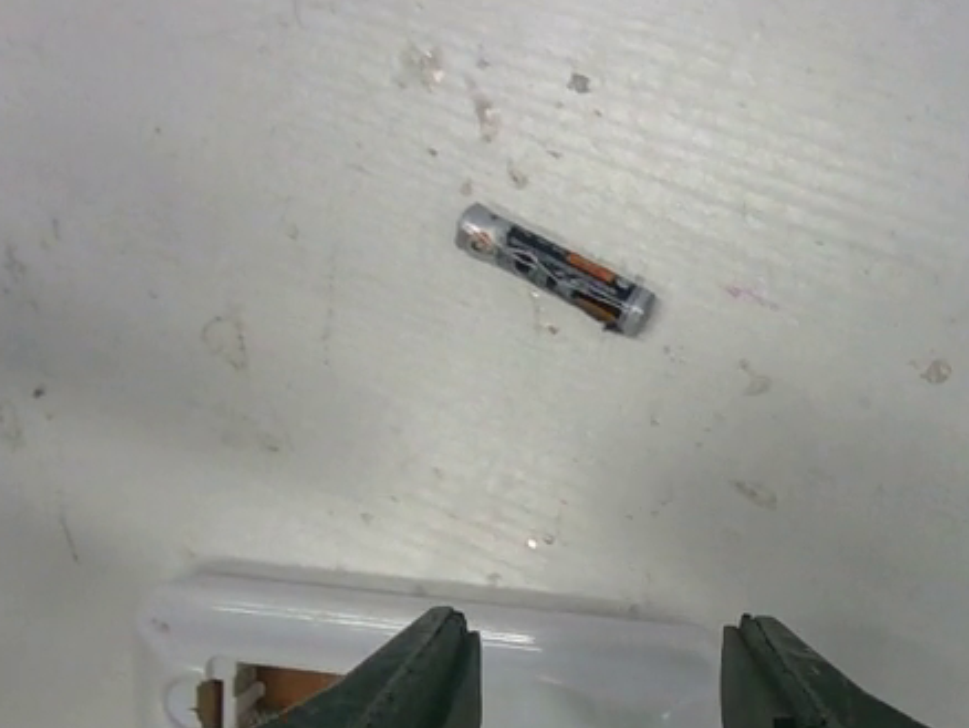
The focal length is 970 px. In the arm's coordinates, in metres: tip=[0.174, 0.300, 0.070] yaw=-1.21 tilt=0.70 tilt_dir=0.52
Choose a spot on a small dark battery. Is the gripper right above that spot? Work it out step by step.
Small dark battery: pixel (580, 279)
Where the gripper would land: (640, 539)
Gap right in the image ≈ -0.011 m
Gap up in the image ≈ 0.055 m
Image right, in the arm's axes = (cos(yaw), sin(yaw)) = (cos(-1.21), sin(-1.21)) = (0.353, -0.936)
Image up, in the arm's axes = (-sin(yaw), cos(yaw)) = (0.936, 0.353)
Move = gap right × image right + gap up × image up = -0.011 × (0.353, -0.936) + 0.055 × (0.936, 0.353) = (0.048, 0.030) m
Target = tip + move = (0.174, 0.300) + (0.048, 0.030) = (0.222, 0.330) m
Distance to move = √(0.048² + 0.030²) = 0.057 m
Lined up (within 0.02 m)? 0.057 ≥ 0.02, so no
